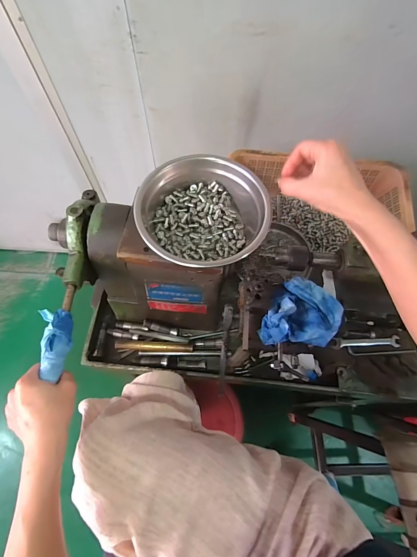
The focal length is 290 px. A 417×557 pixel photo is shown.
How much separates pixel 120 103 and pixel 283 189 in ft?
1.87

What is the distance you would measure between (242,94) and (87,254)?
530 mm

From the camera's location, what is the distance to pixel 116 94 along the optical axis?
68.7 cm

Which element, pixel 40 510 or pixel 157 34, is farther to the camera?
pixel 157 34

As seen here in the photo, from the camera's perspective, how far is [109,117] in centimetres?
74.9

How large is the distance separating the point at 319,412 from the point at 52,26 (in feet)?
4.69

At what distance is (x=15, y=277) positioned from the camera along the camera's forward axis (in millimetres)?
1455

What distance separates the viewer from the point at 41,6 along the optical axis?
53.6cm

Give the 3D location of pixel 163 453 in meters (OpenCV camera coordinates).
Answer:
(-0.056, 0.216, 0.357)

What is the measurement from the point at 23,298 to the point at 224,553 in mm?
1342

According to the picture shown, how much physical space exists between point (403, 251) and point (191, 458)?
342mm

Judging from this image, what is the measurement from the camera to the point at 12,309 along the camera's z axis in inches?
51.92

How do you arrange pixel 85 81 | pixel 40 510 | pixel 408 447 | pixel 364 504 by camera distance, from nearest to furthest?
pixel 40 510 → pixel 408 447 → pixel 85 81 → pixel 364 504

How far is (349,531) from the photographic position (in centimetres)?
36.9

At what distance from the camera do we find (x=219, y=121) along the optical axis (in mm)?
721

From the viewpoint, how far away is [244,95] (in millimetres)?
679

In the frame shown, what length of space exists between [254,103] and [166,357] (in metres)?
0.62

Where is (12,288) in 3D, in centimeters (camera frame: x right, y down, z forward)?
(-97.0, 5.0, 143.4)

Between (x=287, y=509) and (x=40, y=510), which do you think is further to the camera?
(x=287, y=509)

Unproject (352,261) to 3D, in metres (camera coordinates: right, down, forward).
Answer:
(0.221, -0.026, 0.443)

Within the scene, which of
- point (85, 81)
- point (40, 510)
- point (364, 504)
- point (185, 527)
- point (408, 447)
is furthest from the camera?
point (364, 504)

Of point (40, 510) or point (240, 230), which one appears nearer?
point (40, 510)

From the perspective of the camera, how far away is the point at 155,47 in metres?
0.61
